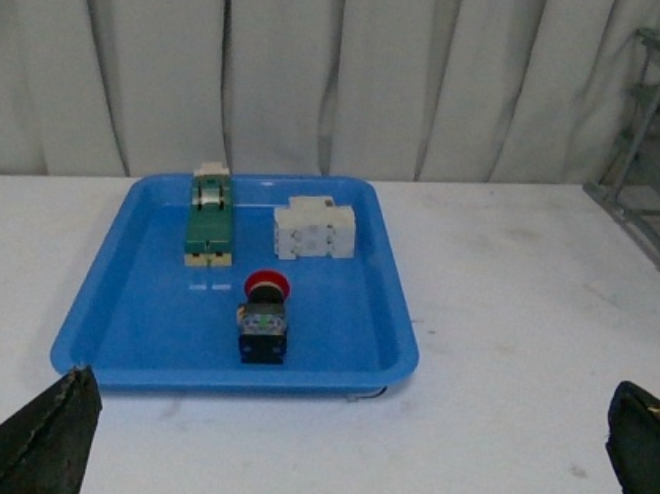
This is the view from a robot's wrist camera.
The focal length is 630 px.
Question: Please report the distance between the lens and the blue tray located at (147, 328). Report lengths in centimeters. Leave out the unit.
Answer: 51.4

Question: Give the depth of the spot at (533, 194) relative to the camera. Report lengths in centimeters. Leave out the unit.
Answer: 77.3

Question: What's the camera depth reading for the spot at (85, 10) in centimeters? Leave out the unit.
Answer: 62.6

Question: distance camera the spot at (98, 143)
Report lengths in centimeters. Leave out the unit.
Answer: 71.1

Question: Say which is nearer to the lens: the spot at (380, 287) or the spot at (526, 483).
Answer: spot at (526, 483)

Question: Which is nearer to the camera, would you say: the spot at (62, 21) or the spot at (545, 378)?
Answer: spot at (545, 378)

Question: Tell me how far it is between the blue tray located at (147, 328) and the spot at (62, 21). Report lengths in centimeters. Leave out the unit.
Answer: 34.5

